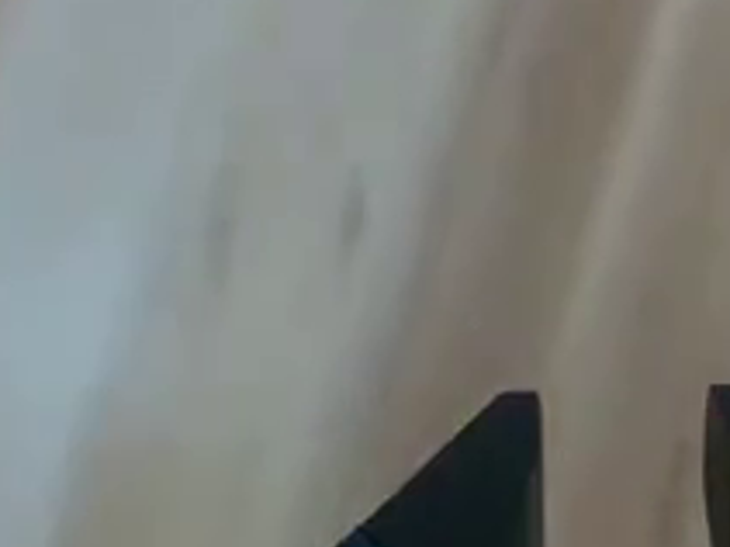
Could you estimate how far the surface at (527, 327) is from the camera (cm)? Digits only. 24
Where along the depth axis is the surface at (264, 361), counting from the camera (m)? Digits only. 0.24
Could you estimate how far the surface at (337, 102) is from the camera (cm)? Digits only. 25
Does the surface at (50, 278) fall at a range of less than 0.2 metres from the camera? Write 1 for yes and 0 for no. 0
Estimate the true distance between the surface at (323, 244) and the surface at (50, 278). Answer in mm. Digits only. 55
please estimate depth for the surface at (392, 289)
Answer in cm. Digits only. 24
